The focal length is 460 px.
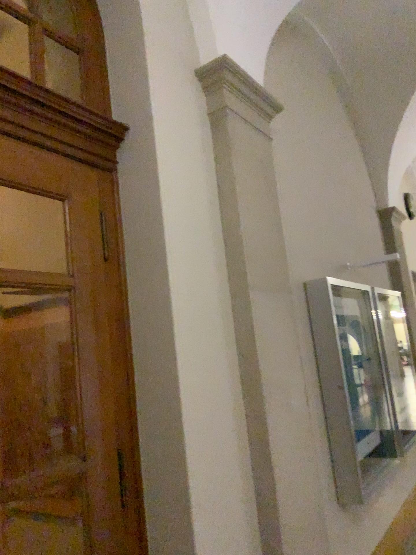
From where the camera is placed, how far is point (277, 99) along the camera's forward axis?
11.8ft

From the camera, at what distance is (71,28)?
2402mm

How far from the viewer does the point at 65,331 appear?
10.1 feet

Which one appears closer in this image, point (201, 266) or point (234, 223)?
point (201, 266)

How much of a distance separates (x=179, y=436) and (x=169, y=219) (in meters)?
0.92

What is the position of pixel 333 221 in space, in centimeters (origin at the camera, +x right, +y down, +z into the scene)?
(116, -46, 423)

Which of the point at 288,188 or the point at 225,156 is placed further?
the point at 288,188

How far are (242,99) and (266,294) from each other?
1.12m

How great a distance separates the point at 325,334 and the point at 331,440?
686 mm

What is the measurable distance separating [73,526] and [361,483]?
2219mm

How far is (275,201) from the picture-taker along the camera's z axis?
2836 millimetres

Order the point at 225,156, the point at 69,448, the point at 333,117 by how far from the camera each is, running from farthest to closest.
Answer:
the point at 333,117 > the point at 69,448 > the point at 225,156

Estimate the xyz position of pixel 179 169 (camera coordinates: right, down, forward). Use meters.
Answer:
(-0.13, -0.49, 2.21)

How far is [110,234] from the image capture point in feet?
6.88

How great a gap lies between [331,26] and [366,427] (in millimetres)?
3673

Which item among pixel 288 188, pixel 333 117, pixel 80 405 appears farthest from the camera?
pixel 333 117

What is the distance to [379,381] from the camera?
394 cm

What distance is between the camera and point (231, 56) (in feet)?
8.60

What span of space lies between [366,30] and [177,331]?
158 inches

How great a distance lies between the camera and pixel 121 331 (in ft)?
6.74

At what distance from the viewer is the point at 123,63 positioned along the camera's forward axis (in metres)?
2.20

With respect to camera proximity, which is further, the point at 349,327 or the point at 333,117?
the point at 333,117

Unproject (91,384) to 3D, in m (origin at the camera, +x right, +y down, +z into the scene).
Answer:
(-0.46, 0.44, 1.82)
